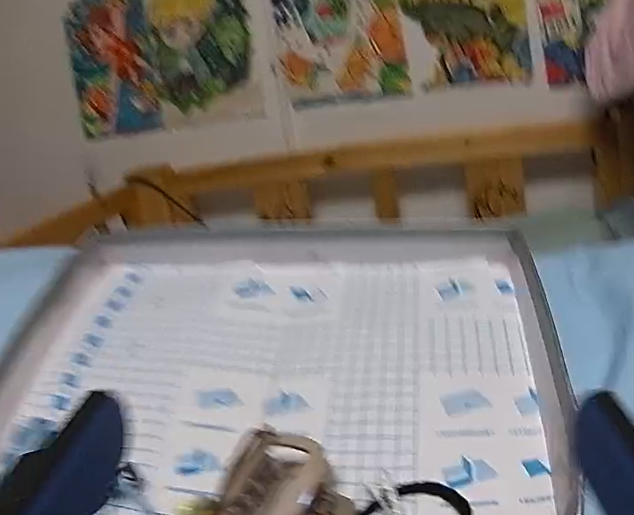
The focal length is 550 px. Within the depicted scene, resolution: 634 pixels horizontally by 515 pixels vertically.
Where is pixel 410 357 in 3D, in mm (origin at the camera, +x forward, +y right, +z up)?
(331, 58, -62)

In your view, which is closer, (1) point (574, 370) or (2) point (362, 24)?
(1) point (574, 370)

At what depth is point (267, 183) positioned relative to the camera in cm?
117.8

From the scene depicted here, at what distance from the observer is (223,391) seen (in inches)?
12.84

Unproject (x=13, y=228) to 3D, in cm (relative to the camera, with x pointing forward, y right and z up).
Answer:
(147.7, -92.2, 8.3)

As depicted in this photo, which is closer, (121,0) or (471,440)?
(471,440)

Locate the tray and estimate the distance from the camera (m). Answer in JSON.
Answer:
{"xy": [554, 355], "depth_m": 0.280}

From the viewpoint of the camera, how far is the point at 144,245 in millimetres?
444

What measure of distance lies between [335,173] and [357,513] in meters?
0.931

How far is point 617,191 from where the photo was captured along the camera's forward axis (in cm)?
98.1

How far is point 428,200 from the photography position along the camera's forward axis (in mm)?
1128

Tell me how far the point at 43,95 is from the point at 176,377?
49.65 inches

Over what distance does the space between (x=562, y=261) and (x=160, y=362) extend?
31.4cm

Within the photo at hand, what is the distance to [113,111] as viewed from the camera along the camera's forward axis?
4.125 ft

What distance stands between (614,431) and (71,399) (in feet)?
1.098

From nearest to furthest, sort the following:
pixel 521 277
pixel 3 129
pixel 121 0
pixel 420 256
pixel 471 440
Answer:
pixel 471 440 → pixel 521 277 → pixel 420 256 → pixel 121 0 → pixel 3 129

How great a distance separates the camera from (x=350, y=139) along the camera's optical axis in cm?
115.0

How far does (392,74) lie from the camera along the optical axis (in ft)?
3.545
